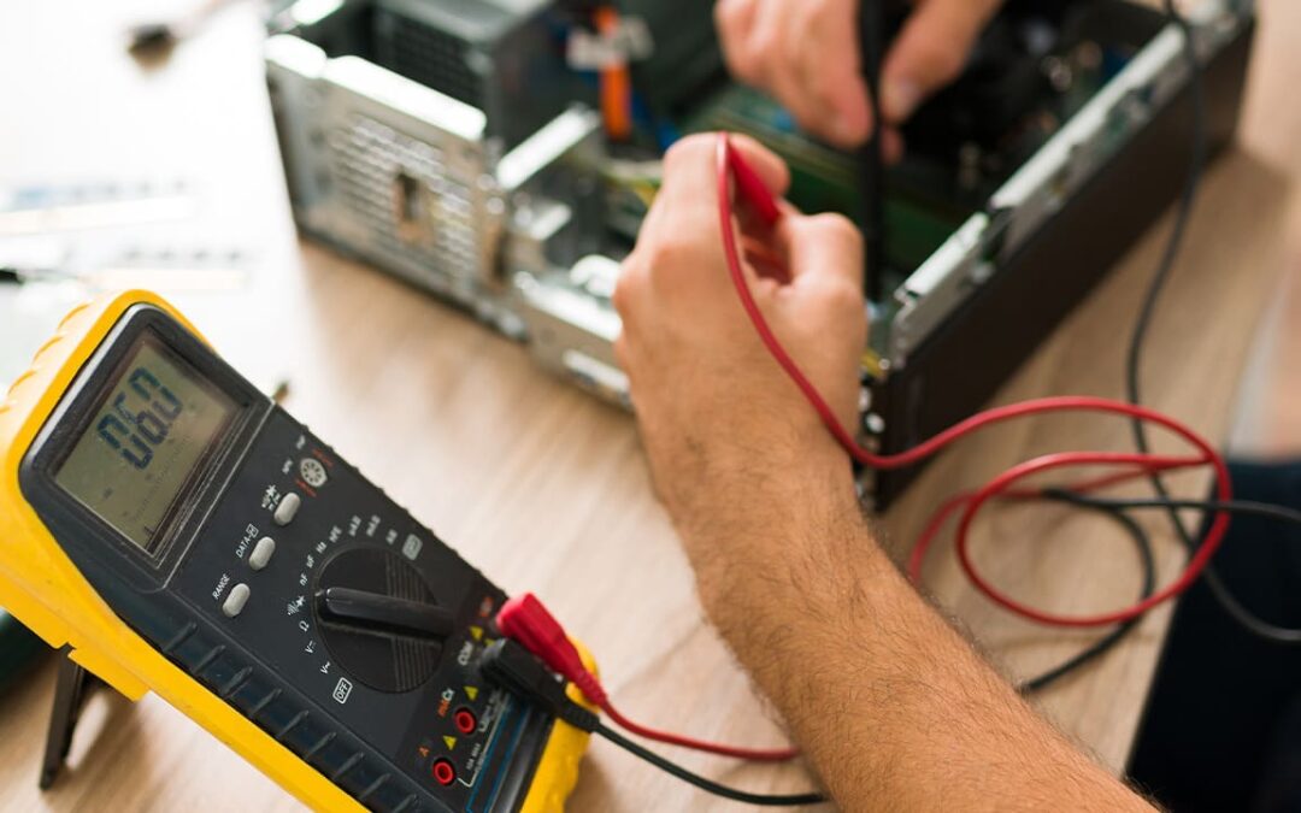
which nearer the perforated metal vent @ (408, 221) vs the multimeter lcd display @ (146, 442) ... the multimeter lcd display
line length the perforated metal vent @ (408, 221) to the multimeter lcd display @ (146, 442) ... 27 cm
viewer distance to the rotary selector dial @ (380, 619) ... 66 cm
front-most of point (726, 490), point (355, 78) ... point (726, 490)
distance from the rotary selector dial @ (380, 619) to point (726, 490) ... 14 cm
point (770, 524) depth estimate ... 72 cm
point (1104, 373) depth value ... 88 cm
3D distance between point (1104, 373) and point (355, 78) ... 35 cm
